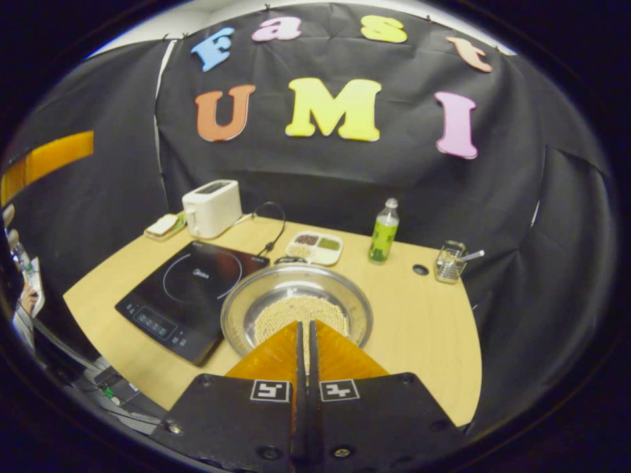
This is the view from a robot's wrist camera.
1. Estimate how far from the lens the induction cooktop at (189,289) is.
Around 15.0 in.
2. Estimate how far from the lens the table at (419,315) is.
Around 16.9 in.
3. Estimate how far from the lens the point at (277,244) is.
Around 26.8 in.
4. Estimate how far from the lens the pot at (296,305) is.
Around 16.9 in.
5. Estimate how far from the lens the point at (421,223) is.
Around 30.9 in.
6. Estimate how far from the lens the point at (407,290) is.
Around 20.3 in.
